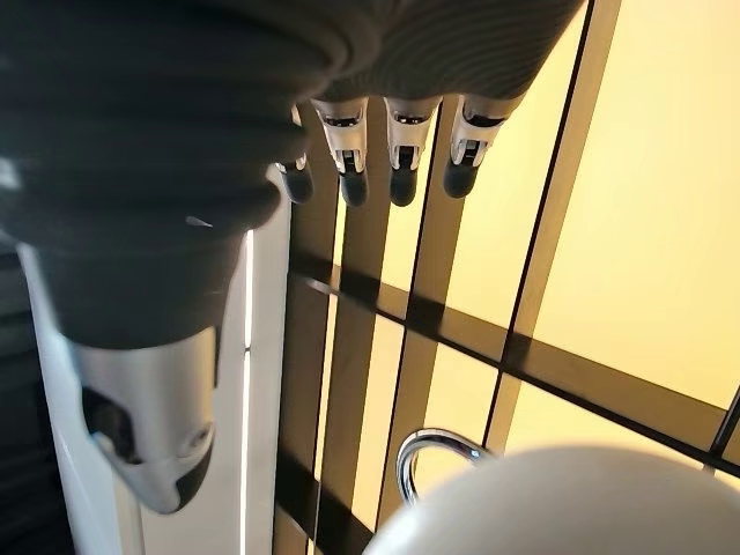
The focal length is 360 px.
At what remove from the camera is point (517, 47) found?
7.1 cm

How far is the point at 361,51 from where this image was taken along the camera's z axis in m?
0.060

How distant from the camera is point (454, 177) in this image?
156 millimetres

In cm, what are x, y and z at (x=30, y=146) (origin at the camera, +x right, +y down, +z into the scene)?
(-3.9, -1.8, 4.4)

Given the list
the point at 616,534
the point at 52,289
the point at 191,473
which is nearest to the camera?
the point at 52,289

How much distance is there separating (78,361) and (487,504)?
12.7 cm

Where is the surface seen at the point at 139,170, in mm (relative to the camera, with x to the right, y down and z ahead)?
(-28, -16, 48)

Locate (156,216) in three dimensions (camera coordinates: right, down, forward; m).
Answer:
(-0.028, -0.011, 0.052)

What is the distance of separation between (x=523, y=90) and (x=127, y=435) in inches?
4.45

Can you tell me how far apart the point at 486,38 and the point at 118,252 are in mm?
73

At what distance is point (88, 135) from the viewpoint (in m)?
0.045

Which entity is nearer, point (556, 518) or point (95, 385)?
point (95, 385)

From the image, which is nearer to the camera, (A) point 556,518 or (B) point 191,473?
(B) point 191,473

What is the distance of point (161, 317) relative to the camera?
2.37 inches

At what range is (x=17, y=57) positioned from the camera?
4.0 cm

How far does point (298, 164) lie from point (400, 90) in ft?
0.244

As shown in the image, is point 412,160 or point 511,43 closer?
point 511,43

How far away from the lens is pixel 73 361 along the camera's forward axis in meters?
0.064

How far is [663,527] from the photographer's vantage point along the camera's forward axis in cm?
11.8

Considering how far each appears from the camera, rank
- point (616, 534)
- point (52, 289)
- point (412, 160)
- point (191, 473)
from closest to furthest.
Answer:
point (52, 289) < point (191, 473) < point (616, 534) < point (412, 160)

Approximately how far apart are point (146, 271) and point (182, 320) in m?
0.011

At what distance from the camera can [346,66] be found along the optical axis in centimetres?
6.0

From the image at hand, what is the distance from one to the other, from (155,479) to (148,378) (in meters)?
0.026
